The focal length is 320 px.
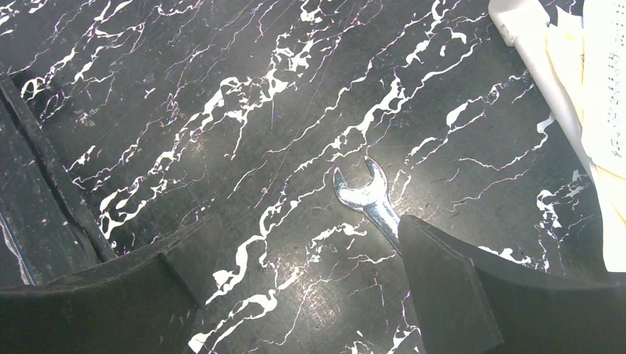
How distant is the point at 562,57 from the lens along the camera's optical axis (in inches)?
9.52

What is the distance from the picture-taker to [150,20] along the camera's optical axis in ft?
1.24

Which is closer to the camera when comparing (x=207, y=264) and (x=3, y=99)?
(x=207, y=264)

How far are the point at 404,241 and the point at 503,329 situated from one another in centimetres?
7.2

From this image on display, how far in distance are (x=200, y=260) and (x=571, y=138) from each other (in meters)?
0.28

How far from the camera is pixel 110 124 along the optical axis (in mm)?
361

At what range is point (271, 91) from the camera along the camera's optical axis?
1.073ft

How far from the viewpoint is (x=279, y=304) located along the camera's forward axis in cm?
28.5

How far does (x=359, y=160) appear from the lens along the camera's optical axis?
0.29 meters

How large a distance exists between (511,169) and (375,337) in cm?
18.0

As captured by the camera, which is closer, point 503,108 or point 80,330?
point 80,330

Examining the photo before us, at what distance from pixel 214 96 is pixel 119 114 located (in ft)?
0.39

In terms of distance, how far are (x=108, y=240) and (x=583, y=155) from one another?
17.09 inches

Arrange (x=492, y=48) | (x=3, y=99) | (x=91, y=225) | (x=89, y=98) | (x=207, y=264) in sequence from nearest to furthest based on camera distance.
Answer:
(x=207, y=264)
(x=492, y=48)
(x=91, y=225)
(x=89, y=98)
(x=3, y=99)

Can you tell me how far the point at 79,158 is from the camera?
14.21 inches

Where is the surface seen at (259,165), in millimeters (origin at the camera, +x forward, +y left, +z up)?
(314, 53, 14)

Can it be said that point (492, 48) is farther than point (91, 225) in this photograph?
No

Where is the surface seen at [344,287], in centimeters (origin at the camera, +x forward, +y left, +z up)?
(27.6, -2.7, -9.2)

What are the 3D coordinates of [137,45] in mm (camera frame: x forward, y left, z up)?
(375, 208, 160)

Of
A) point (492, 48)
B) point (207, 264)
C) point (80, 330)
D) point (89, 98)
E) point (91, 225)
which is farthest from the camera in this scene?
point (89, 98)

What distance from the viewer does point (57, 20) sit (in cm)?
41.0

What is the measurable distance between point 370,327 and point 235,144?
8.29 inches

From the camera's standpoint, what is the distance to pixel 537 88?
0.903 feet
